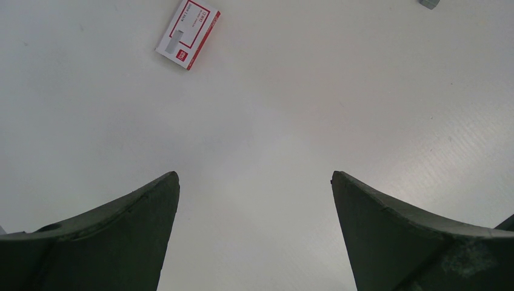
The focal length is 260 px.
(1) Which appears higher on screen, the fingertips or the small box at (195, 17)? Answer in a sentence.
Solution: In the picture, the small box at (195, 17) appears higher than the fingertips.
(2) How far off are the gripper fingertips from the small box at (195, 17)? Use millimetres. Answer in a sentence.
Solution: From the fingertips, the distance to the small box comes to 201mm.
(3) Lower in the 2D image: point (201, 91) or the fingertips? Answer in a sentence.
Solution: The fingertips are lower in the 2D image.
